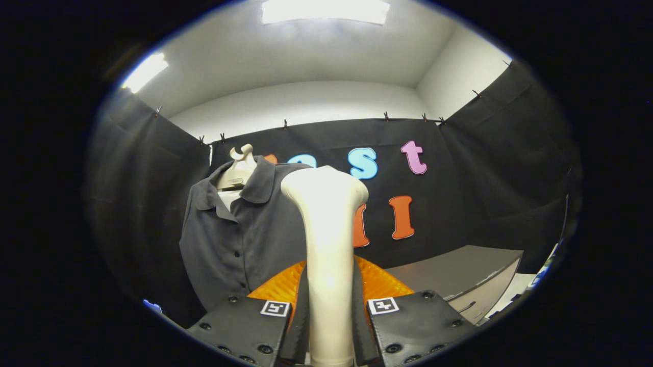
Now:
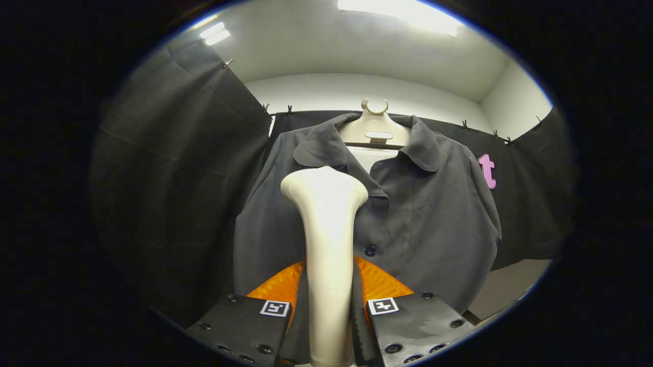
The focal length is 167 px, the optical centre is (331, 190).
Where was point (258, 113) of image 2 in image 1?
[196, 147]
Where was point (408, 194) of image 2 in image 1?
[250, 220]
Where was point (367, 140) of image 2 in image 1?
[232, 185]
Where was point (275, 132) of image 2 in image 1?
[214, 161]
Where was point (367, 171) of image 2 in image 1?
[228, 209]
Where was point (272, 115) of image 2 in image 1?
[209, 144]
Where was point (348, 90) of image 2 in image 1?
[276, 105]
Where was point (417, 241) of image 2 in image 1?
[259, 248]
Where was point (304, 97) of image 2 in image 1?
[235, 120]
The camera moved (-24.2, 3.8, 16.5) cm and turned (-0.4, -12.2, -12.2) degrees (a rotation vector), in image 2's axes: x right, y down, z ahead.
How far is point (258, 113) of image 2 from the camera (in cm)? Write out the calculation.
In image 1: (196, 147)
Lens distortion: too large to triangulate
Depth ≈ 105.8 cm
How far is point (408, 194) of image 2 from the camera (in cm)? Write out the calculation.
In image 1: (250, 220)
Lens distortion: too large to triangulate
Depth ≈ 23.3 cm
